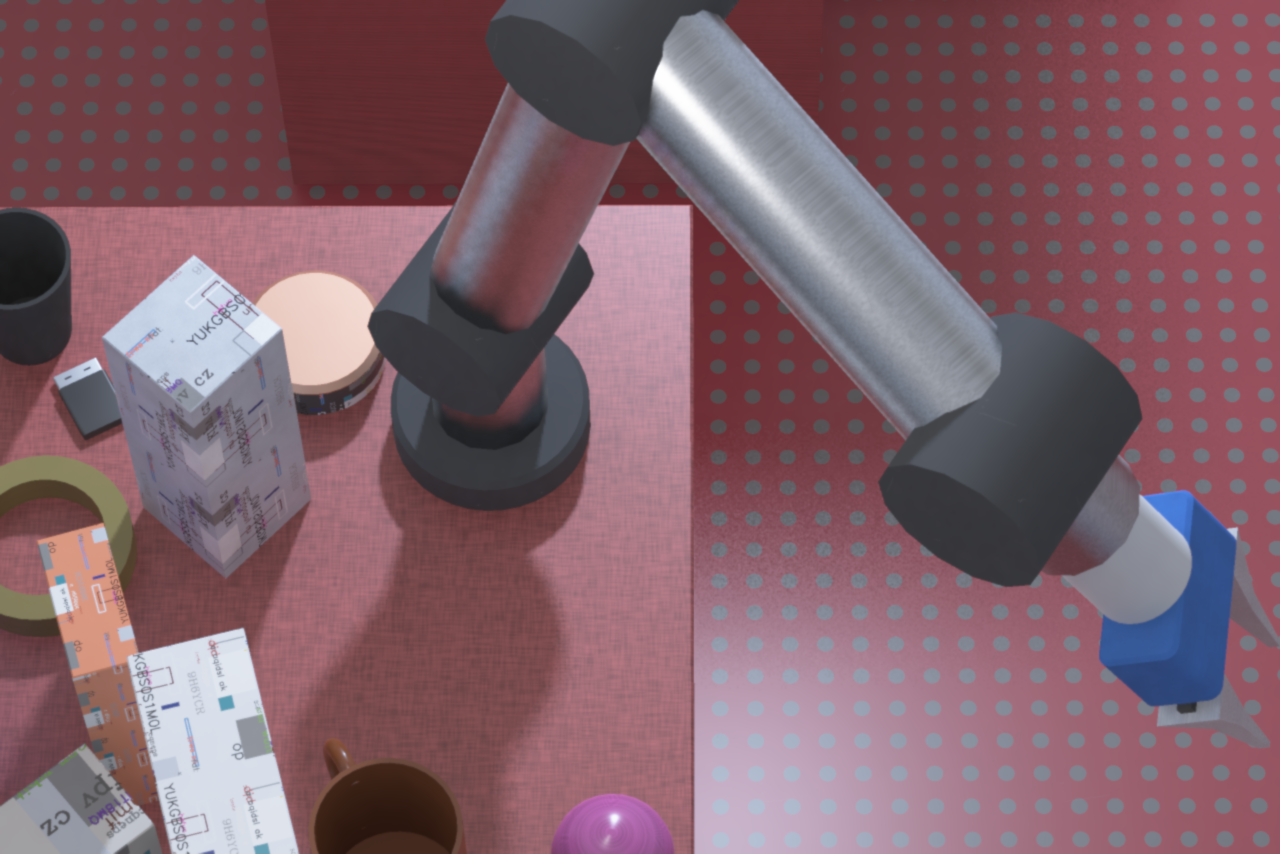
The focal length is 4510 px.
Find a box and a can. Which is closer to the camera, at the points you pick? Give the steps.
Box: at (99, 652), depth ≈ 243.7 cm
Can: at (325, 338), depth ≈ 269.8 cm
Depths: 243.7 < 269.8
Answer: box
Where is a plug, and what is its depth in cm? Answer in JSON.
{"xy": [89, 398], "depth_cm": 271.2}
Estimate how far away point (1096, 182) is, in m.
3.80
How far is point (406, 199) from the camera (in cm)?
380.2
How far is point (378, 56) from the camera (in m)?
3.63
